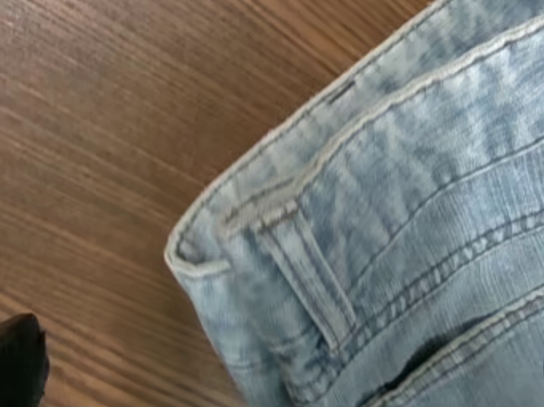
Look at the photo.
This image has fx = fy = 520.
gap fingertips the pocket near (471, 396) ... 5 in
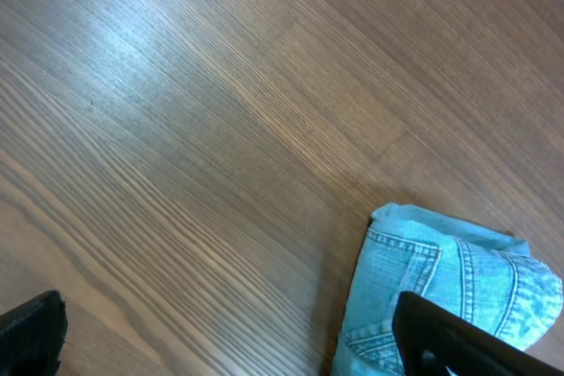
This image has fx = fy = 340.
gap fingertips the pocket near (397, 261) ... 10 in
